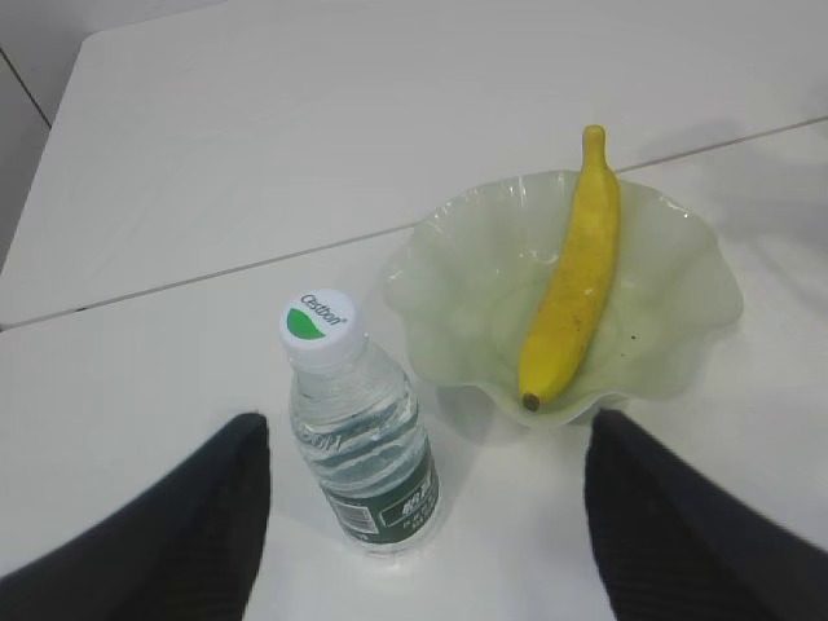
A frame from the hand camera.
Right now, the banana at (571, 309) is 31 cm from the gripper tips.
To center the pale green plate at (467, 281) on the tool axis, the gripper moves 3 cm right and 9 cm down.
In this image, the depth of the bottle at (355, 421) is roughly 27 cm.
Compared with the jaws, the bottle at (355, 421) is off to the left.
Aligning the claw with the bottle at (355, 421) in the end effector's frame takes 3 cm left and 7 cm down.
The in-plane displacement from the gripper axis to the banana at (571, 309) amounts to 10 cm right and 9 cm down.
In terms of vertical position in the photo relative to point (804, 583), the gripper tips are further up.
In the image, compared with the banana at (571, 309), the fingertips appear lower.
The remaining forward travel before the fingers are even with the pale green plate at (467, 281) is 34 cm.
